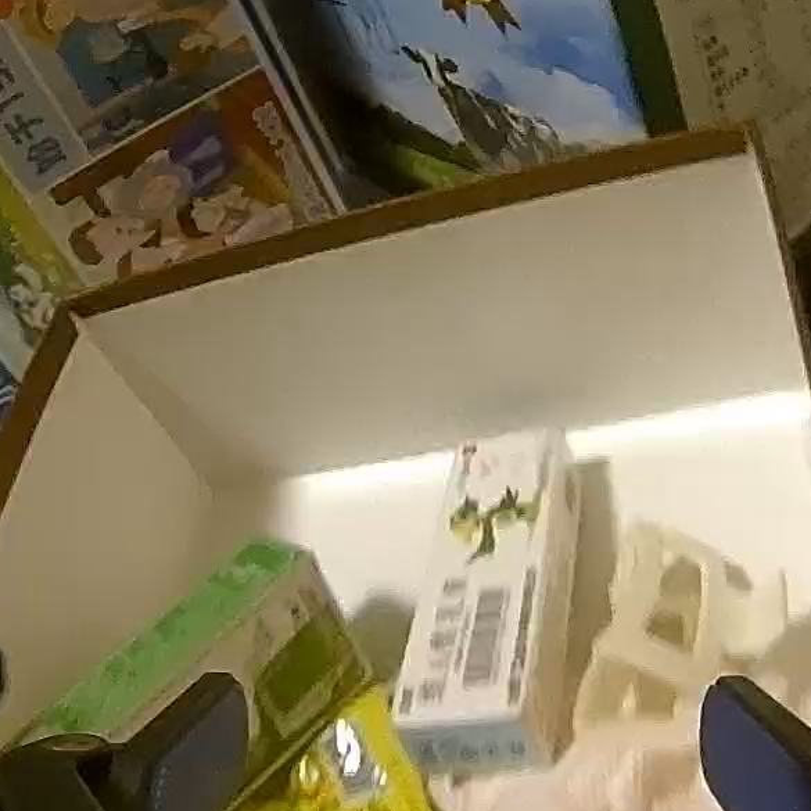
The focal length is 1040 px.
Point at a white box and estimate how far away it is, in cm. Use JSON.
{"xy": [480, 698], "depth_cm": 27.1}
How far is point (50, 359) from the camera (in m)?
0.343
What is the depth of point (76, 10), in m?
0.379
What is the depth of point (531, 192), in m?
0.310
